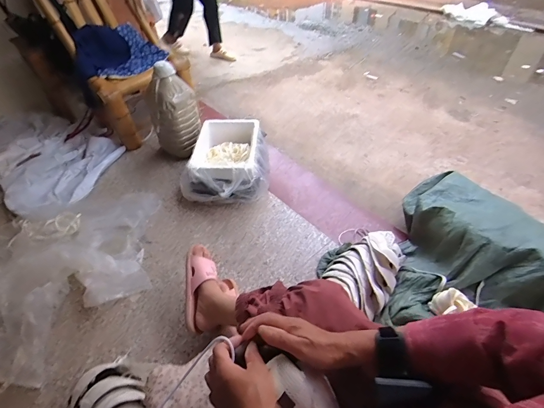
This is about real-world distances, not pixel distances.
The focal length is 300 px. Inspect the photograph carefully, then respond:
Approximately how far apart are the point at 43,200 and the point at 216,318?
0.97 meters

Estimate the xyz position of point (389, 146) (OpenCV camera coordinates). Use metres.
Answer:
(0.672, -0.326, 1.687)

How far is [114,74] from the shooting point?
1370 millimetres

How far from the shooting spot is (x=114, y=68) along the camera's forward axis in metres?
1.47

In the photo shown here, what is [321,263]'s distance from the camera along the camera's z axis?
1.01 metres

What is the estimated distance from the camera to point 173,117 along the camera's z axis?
1291 mm

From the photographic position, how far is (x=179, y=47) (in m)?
2.55

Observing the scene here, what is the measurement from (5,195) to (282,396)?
1476 mm

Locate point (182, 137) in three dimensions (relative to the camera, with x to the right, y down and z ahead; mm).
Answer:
(-411, -304, 1356)

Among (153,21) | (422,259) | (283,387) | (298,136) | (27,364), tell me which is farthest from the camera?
(153,21)

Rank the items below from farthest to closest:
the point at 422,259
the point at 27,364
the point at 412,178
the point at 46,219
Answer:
the point at 412,178, the point at 46,219, the point at 422,259, the point at 27,364

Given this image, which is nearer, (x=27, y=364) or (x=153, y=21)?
(x=27, y=364)

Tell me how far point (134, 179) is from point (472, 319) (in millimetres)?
1310

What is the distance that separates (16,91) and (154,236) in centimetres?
149.9

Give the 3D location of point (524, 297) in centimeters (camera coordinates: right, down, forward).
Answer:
(62.4, 23.2, 73.1)

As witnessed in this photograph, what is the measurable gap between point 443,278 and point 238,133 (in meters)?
0.98

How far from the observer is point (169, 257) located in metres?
1.04

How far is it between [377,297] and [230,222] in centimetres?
58.9

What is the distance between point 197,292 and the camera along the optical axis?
0.80 meters

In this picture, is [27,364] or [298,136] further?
[298,136]

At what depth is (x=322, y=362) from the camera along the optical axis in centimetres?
39.1

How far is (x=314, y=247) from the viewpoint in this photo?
1.06 meters
